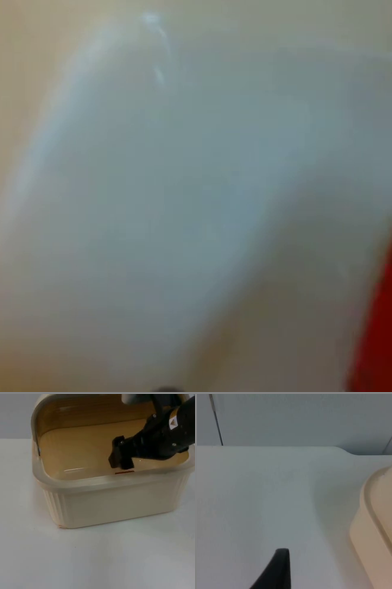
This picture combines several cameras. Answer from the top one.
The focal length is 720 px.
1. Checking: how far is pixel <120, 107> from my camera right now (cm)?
It's 33.2 cm away.
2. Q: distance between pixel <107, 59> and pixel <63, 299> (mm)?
approx 118 mm
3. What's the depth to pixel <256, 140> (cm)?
Roughly 31.7 cm from the viewpoint.
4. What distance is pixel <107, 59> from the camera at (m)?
That's 0.344 m.
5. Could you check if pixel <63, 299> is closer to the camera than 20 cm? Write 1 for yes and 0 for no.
0
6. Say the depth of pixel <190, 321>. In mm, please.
The camera is 281 mm from pixel <190, 321>.
